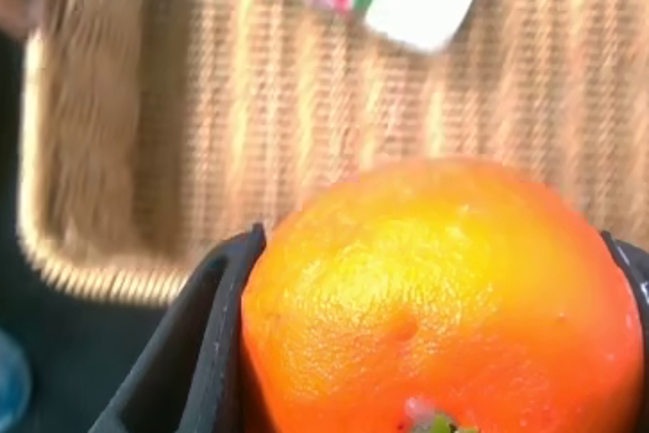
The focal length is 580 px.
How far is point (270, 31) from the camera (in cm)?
25.5
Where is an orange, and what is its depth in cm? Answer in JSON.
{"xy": [442, 331], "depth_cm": 8.3}
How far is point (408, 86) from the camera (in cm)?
25.3
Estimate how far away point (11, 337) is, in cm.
27.1
